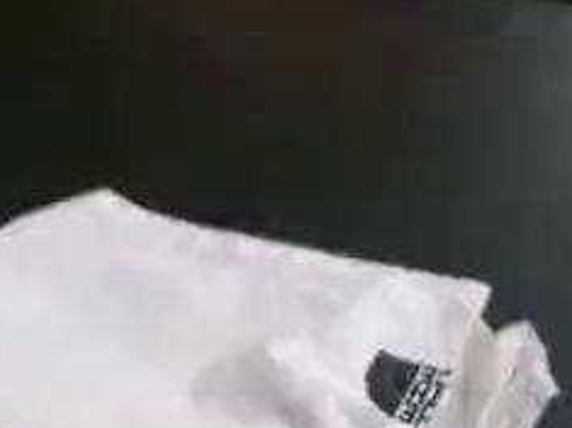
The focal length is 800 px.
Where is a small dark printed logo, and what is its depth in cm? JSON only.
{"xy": [407, 385], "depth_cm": 26.0}
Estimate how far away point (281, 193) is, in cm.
37.1
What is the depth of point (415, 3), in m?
0.54
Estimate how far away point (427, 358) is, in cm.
27.2
